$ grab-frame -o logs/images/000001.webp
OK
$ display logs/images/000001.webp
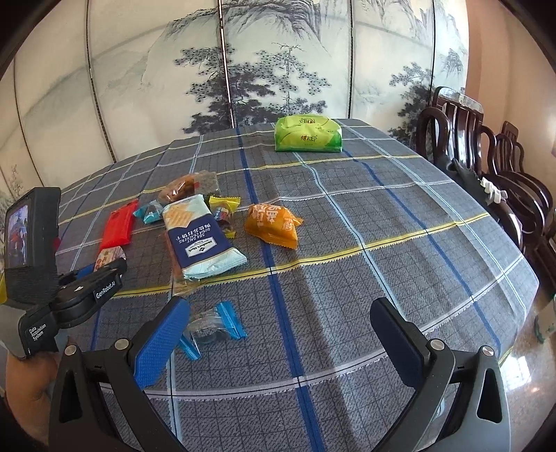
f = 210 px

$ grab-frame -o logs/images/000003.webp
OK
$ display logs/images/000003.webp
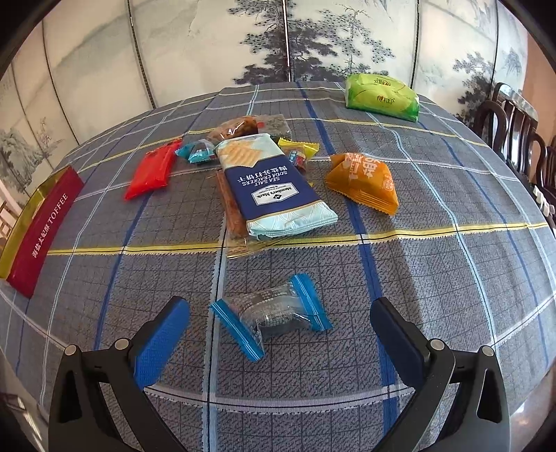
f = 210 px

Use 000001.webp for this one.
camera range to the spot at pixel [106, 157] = 59.8 cm
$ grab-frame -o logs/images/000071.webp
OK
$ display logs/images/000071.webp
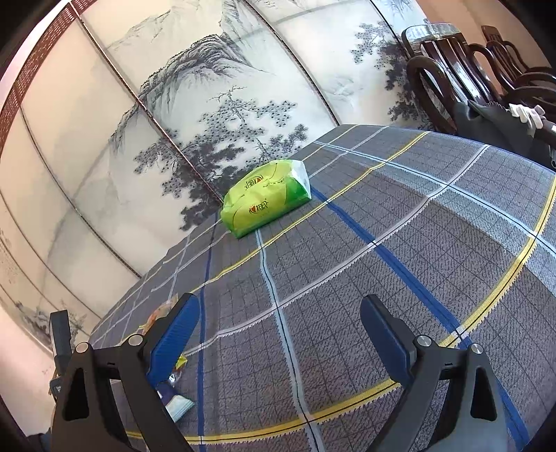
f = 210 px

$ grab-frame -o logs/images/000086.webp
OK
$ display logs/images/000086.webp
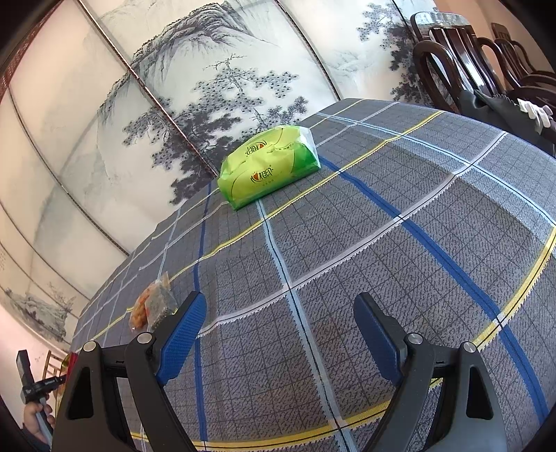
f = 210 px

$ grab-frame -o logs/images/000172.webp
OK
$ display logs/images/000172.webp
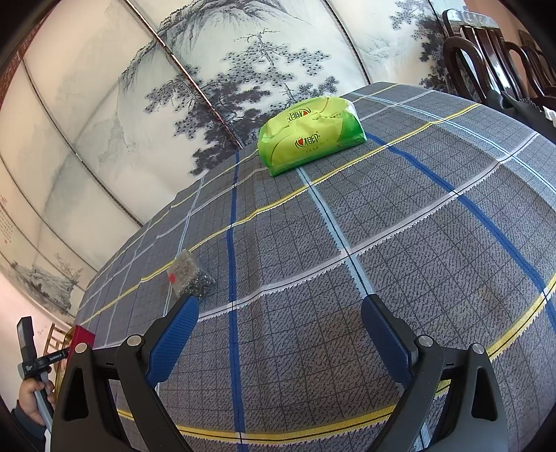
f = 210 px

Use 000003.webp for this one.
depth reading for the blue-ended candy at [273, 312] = 10.3 cm
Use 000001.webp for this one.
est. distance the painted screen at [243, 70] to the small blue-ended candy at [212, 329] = 74.1 cm
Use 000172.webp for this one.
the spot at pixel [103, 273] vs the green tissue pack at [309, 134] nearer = the green tissue pack at [309, 134]
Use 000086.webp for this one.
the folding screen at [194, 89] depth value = 46.9 cm
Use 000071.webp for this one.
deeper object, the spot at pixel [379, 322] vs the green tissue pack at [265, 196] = the green tissue pack at [265, 196]
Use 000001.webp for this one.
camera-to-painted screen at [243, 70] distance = 54.7 cm
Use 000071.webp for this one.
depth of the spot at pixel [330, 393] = 10.4 cm
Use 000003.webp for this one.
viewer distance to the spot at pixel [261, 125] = 22.8 cm
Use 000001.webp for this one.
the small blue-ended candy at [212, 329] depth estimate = 14.9 cm
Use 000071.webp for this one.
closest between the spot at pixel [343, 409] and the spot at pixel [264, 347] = the spot at pixel [343, 409]
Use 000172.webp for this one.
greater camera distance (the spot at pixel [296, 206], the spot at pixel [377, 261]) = the spot at pixel [296, 206]
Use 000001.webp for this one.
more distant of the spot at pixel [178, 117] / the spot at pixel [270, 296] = the spot at pixel [178, 117]
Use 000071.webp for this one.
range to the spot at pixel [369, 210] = 21.0 cm
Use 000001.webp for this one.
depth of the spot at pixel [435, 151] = 75.9 cm
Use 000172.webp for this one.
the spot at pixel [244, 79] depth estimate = 47.9 cm
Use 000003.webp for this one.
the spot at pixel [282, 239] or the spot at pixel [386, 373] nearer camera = the spot at pixel [386, 373]
